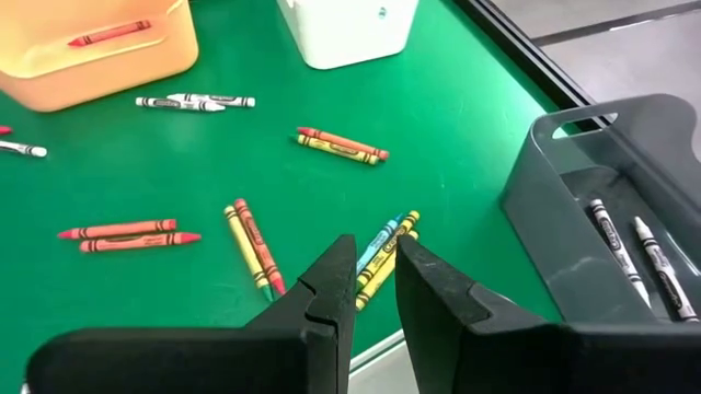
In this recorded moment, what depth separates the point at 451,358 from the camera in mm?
66

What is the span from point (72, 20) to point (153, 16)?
0.279ft

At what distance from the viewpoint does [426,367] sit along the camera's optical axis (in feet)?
0.26

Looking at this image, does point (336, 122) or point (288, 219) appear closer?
point (288, 219)

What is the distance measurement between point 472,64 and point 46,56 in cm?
48.7

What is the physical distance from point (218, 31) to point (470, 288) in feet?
1.54

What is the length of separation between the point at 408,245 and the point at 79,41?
495 mm

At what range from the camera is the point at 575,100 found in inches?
14.03

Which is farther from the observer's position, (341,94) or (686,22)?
(686,22)

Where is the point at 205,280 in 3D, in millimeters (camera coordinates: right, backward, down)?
(-109, -271, 67)

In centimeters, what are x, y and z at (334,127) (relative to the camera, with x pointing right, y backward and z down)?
(-1.4, -35.6, -6.6)

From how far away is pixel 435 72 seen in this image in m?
0.40

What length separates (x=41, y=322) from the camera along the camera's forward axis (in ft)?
0.83

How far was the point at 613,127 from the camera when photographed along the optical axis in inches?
11.34

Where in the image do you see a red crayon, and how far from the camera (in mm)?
[110,32], 422 mm

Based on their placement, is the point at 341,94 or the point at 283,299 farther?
the point at 341,94

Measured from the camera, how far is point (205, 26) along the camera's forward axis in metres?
0.44

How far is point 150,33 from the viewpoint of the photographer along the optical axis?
1.408 feet
